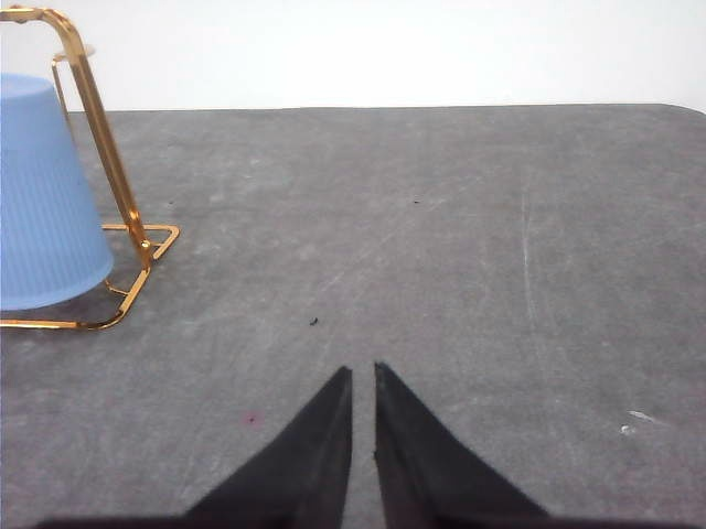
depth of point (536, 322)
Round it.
Approx. 0.31 meters.
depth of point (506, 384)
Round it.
Approx. 0.27 meters.
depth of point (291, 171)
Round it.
Approx. 0.51 meters.
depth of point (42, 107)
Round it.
Approx. 0.25 meters.
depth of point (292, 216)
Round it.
Approx. 0.43 meters.
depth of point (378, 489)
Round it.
Approx. 0.22 meters.
